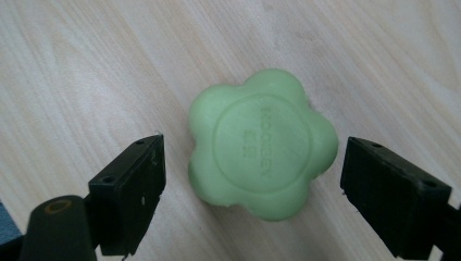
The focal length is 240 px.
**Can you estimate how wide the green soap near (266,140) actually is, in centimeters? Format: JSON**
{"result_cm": 5.8}

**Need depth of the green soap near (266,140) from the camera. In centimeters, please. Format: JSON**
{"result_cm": 9.3}

